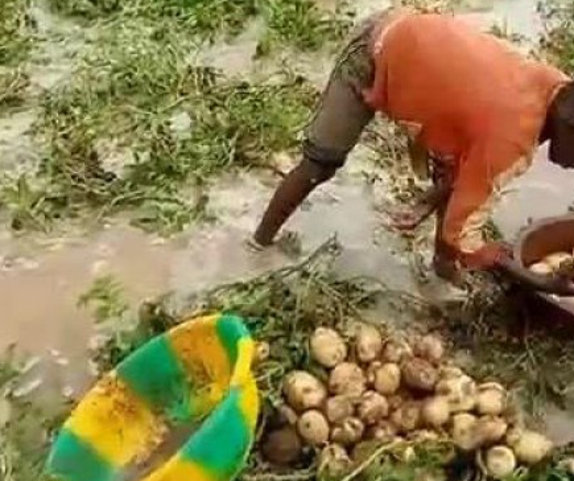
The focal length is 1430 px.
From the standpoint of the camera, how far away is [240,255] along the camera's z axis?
4.43 meters

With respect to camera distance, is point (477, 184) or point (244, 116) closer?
point (477, 184)

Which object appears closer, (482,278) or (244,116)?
(482,278)

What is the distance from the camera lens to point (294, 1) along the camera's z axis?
5.81m

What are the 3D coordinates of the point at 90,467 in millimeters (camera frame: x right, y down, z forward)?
(-462, 532, 3375)

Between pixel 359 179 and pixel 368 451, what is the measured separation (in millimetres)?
1638

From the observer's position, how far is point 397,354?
11.8ft

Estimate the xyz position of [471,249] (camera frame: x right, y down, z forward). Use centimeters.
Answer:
(49, 2, 381)

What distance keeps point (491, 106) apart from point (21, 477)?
58.4 inches

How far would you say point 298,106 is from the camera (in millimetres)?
5125

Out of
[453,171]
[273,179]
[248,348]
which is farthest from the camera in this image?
[273,179]

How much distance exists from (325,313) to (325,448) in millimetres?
572

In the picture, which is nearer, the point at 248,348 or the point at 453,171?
the point at 248,348

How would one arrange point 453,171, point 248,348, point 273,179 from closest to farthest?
1. point 248,348
2. point 453,171
3. point 273,179

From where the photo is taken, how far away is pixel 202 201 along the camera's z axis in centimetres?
464

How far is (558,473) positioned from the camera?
134 inches

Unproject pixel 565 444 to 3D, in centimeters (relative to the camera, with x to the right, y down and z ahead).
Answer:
(71, 52, 362)

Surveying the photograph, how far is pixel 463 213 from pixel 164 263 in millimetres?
1080

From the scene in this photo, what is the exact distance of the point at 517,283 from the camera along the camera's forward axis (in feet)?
12.8

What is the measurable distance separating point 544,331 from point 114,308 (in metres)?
1.23

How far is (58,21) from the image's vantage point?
18.7ft

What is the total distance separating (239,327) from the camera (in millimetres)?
3354

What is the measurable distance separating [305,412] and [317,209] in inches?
51.9
